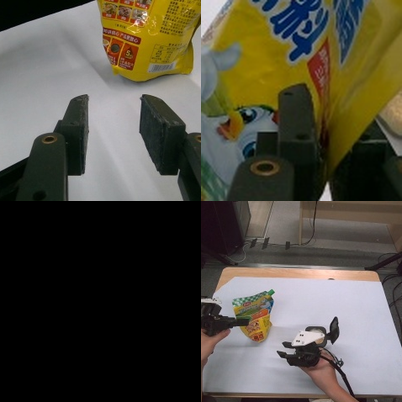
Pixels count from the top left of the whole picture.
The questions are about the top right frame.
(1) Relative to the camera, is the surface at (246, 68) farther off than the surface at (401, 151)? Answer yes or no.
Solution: no
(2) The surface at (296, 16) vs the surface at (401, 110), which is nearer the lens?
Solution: The surface at (296, 16) is in front.
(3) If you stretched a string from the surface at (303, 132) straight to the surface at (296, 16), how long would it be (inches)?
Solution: They're about 1.5 in apart.
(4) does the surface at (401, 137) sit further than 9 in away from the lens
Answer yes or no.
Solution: yes
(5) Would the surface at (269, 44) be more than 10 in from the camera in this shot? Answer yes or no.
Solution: no
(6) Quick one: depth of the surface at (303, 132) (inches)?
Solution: It's about 3.3 in away.
